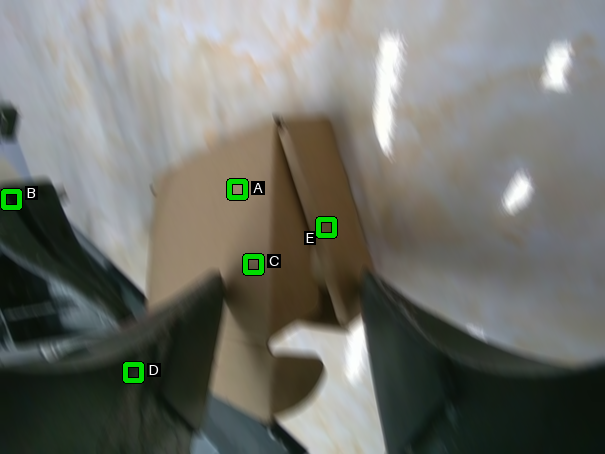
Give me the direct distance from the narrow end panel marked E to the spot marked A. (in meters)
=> 0.042 meters
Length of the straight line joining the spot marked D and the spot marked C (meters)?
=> 0.076 meters
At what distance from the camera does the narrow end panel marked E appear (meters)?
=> 0.138 meters
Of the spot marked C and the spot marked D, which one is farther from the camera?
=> the spot marked C
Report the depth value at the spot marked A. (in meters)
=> 0.153 meters
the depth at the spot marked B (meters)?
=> 0.228 meters
